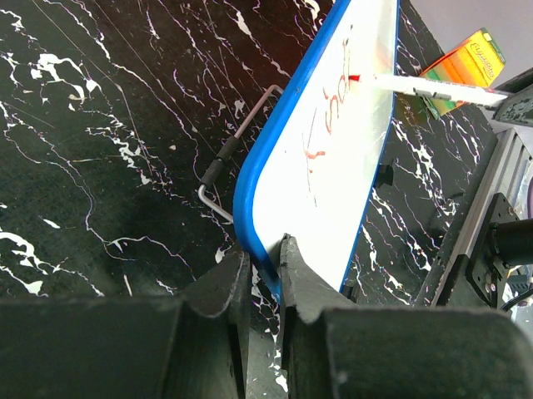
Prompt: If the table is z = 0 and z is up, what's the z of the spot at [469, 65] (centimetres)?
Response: 6.1 cm

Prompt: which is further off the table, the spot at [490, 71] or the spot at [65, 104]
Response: the spot at [490, 71]

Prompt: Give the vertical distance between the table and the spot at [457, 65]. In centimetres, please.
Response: 5.0 cm

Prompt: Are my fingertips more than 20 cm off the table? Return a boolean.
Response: false

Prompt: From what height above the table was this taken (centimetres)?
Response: 24.2 cm

